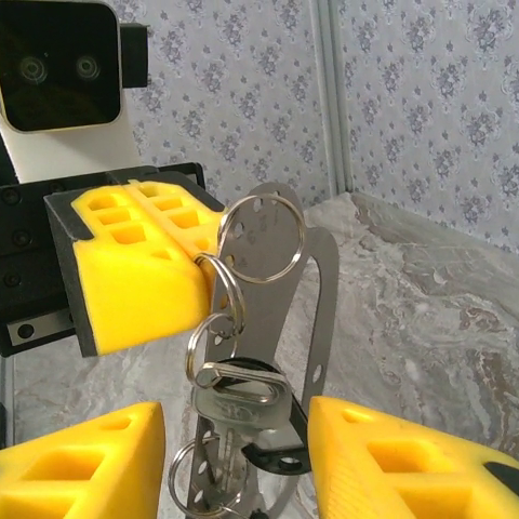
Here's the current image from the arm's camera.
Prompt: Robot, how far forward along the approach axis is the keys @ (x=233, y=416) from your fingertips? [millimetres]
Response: 17 mm.

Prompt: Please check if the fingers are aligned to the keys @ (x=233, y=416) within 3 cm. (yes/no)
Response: Yes.

